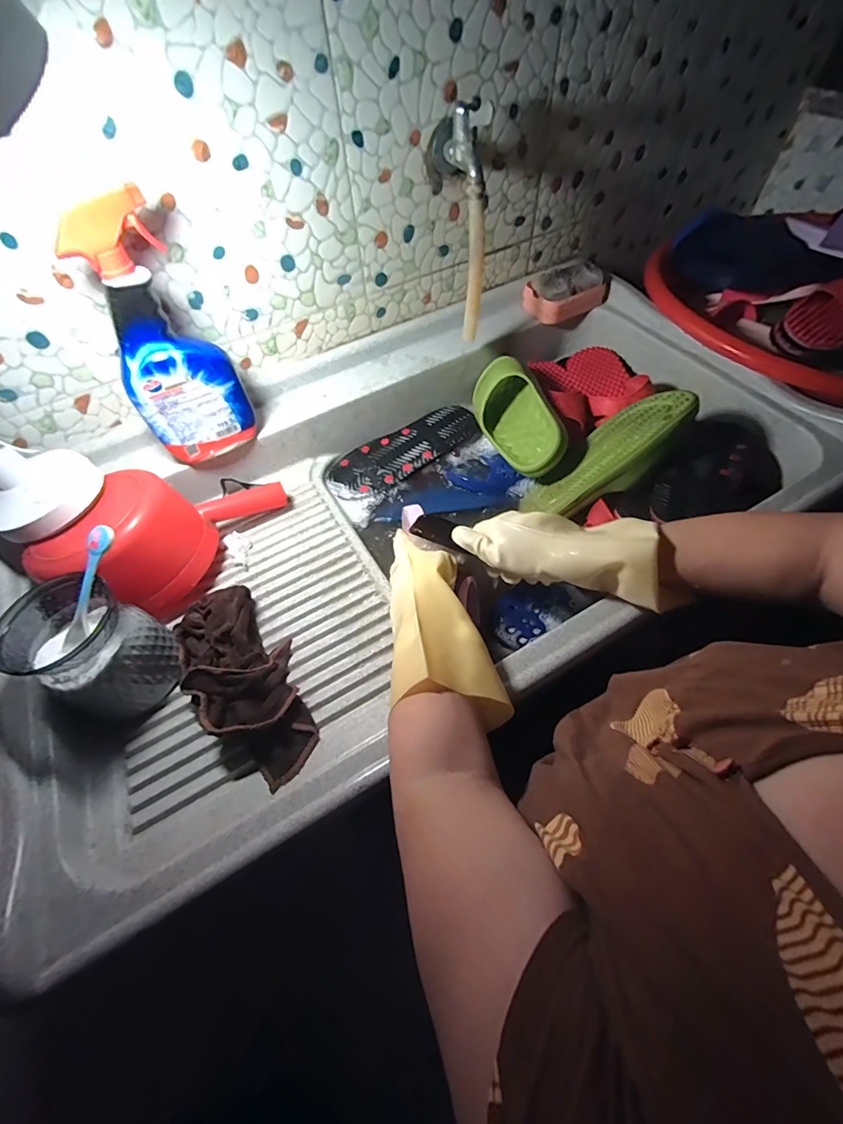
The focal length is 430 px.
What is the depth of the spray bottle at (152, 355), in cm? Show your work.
Edges: (86, 200), (218, 457)
Actual span ≈ 32.5 cm
Span in pixels = √((218 − 86)² + (457 − 200)²) = 289 px
Distance from the camera = focal length × actual span / span in pixels = 430 × 32.5 / 289 = 48.4 cm
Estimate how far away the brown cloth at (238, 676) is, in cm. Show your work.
Edges: (187, 612), (308, 760)
Actual span ≈ 19.2 cm
Span in pixels = √((308 − 187)² + (760 − 612)²) = 191 px
Distance from the camera = focal length × actual span / span in pixels = 430 × 19.2 / 191 = 43.2 cm
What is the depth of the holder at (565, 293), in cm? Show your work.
Edges: (524, 309), (610, 277)
Actual span ≈ 14.9 cm
Span in pixels = √((610 − 524)² + (309 − 277)²) = 92 px
Distance from the camera = focal length × actual span / span in pixels = 430 × 14.9 / 92 = 69.6 cm
